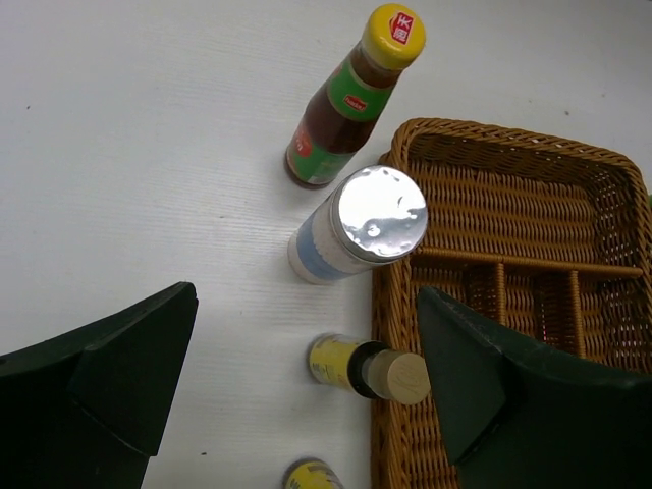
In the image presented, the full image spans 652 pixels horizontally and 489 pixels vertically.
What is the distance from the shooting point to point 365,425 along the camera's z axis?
355 millimetres

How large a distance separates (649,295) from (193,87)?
0.487 meters

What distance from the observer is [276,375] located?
1.125ft

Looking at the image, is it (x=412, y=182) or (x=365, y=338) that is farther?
(x=365, y=338)

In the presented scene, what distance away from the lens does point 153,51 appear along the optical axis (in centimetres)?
36.5

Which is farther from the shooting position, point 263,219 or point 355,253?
point 263,219

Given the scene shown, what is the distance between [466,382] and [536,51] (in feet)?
1.780

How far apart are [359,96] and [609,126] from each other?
1.449 ft

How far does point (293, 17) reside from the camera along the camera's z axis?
412 millimetres

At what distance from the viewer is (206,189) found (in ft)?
1.165

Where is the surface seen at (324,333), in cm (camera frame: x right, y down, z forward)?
(0.6, 7.7, 36.1)

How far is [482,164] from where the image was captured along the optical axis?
0.422m

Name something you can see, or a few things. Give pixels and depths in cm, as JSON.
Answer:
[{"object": "brown bottle", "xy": [367, 369], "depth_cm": 24.0}, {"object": "jar", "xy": [367, 224], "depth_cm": 22.8}]

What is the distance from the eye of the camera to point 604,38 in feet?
1.758

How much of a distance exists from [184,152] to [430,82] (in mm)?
278

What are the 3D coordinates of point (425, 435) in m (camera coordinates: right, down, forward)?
(0.097, 0.170, 0.361)

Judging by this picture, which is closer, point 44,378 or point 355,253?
point 44,378

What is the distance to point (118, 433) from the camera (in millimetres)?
95
